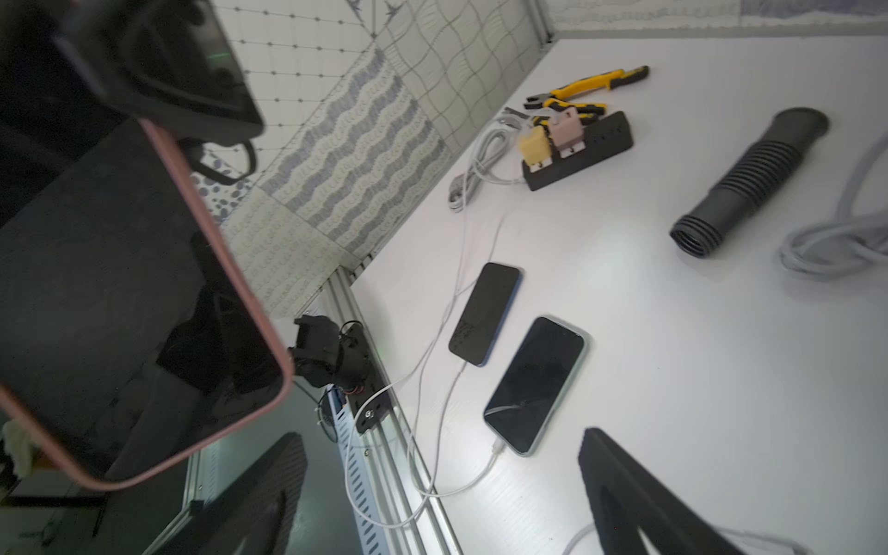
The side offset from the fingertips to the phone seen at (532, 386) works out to 11.0 centimeters right.
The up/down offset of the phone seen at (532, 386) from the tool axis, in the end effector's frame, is 19.7 centimeters down.
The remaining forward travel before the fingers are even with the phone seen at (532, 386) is 21.8 centimeters.
